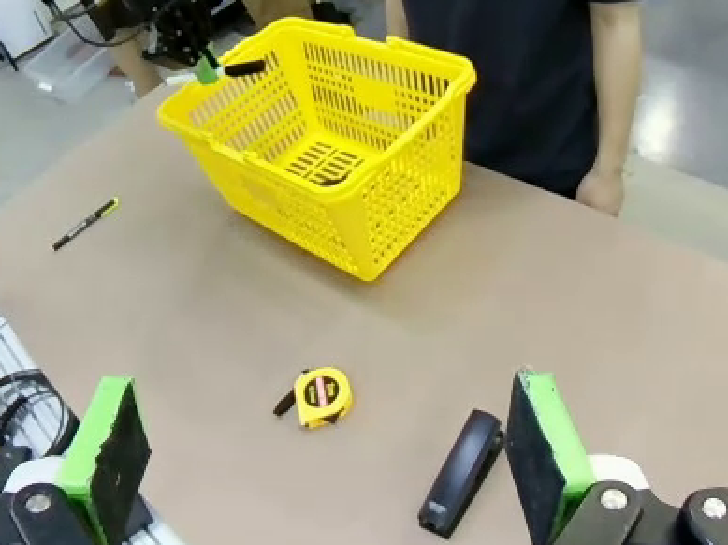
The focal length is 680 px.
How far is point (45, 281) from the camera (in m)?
0.972
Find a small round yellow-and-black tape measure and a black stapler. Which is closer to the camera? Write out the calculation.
Small round yellow-and-black tape measure: at (322, 397), depth ≈ 68.3 cm
Black stapler: at (457, 472), depth ≈ 55.3 cm
Compare the depths: 55.3 < 68.3
Closer to the camera: black stapler
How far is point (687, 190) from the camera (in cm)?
192.5
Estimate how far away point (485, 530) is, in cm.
54.5
